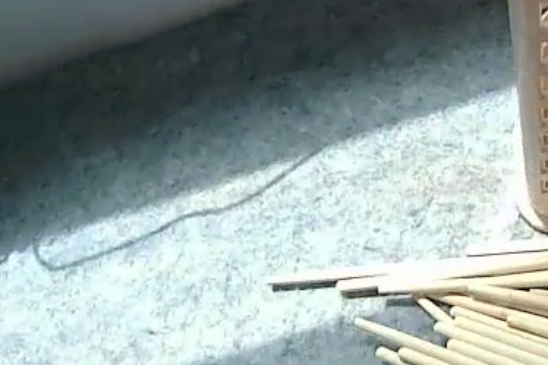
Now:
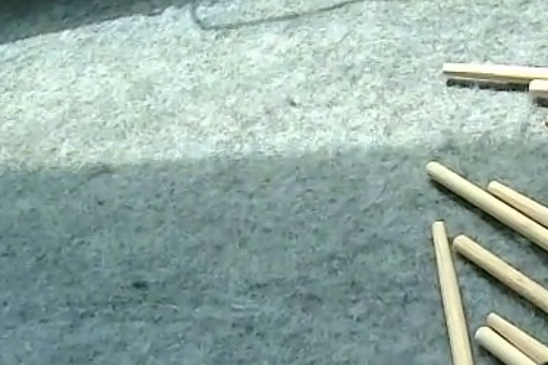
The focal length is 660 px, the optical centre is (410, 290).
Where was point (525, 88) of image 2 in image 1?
[334, 285]
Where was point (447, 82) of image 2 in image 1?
[273, 289]
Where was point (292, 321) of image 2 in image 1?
out of view
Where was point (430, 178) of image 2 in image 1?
out of view
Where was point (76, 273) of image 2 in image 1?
out of view
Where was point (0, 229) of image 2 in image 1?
out of view
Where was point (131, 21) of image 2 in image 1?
out of view
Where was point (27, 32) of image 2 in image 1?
out of view
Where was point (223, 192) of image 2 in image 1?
out of view
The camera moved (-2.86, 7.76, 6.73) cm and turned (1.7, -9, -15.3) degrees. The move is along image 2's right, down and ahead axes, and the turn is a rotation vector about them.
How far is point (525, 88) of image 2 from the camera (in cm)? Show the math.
In image 1: (334, 285)
Lens distortion: small
With the camera's turn undone = (334, 285) rotated by (-1.7, 9, 15.3) degrees = (438, 298)
Parallax in y = 298 - 88 = 210 px
Pixels from centre = 298 - 290 = 8 px
Depth = (focal length * move down - pixels from centre * move ahead) / parallax = (660 * 7.76 - 8 * 6.73) / 210 = (5121.6 - 53.84) / 210 = 5067.76 / 210 = 24.1 cm
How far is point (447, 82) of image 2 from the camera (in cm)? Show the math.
In image 1: (273, 289)
Lens distortion: small
With the camera's turn undone = (273, 289) rotated by (-1.7, 9, 15.3) degrees = (380, 286)
Parallax in y = 286 - 82 = 204 px
Pixels from centre = 286 - 290 = -4 px
Depth = (focal length * move down - pixels from centre * move ahead) / parallax = (660 * 7.76 - (-4) * 6.73) / 204 = (5121.6 - (-26.92)) / 204 = 5148.52 / 204 = 25.2 cm
